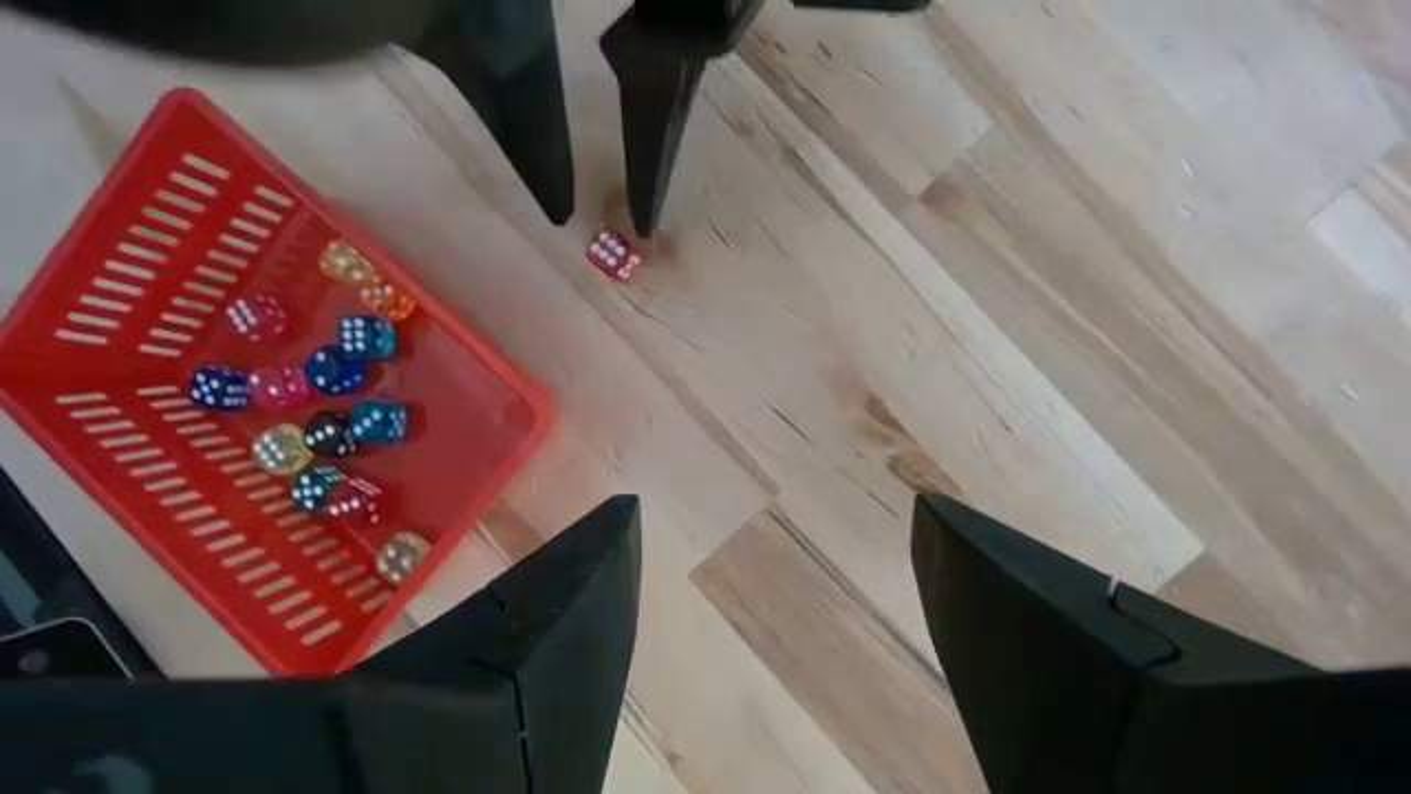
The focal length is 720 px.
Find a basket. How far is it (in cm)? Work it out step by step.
Position in the image: (203, 230)
Edges: (131, 532), (376, 243)
Apparent size = √((376 − 131)² + (532 − 243)²) = 379 px
Actual size ≈ 11.4 cm
Depth = focal length × actual size / apparent size = 720 × 11.4 / 379 = 21.7 cm
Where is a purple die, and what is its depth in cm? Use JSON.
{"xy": [336, 373], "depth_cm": 24.7}
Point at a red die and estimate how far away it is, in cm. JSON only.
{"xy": [614, 256], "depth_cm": 23.6}
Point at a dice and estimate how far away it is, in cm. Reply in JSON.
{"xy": [217, 382], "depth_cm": 25.3}
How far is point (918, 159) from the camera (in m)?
0.24
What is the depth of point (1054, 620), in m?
0.07
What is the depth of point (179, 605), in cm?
27.3
